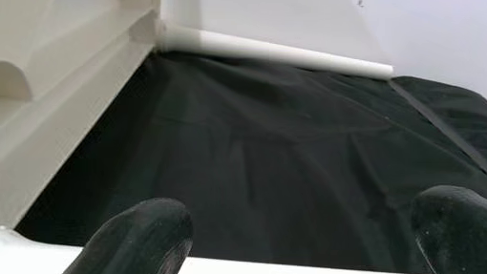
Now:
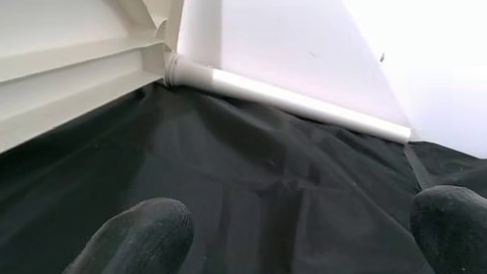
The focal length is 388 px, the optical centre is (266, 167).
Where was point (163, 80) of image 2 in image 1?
[154, 48]
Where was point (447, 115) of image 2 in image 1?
[421, 48]
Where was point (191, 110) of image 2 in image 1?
[202, 74]
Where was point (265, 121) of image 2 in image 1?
[272, 76]
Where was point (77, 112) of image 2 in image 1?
[110, 91]
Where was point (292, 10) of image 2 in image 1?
out of view
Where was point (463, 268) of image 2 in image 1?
on the gripper
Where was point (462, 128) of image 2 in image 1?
[435, 59]
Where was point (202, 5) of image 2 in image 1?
out of view
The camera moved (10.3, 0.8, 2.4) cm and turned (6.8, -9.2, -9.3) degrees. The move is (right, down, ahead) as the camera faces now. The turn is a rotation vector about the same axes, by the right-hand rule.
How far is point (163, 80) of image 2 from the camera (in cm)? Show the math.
Match in image 1: (154, 48)
Lens distortion: small
Corrected for the turn = (154, 48) rotated by (-6.8, 9.2, 9.3) degrees = (237, 89)
Parallax in x = 237 - 163 = 74 px
Pixels from centre = 237 - 266 = -29 px
Depth = (focal length * move right - pixels from centre * move ahead) / parallax = (388 * 10.3 - (-29) * 2.4) / 74 = (3996.4 - (-69.6)) / 74 = 4066 / 74 = 54.9 cm
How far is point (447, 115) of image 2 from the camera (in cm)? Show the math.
Match in image 1: (421, 48)
Lens distortion: small
Corrected for the turn = (421, 48) rotated by (-6.8, 9.2, 9.3) degrees = (508, 122)
Parallax in x = 508 - 447 = 61 px
Pixels from centre = 508 - 266 = 242 px
Depth = (focal length * move right - pixels from centre * move ahead) / parallax = (388 * 10.3 - 242 * 2.4) / 61 = (3996.4 - 580.8) / 61 = 3415.6 / 61 = 56.0 cm
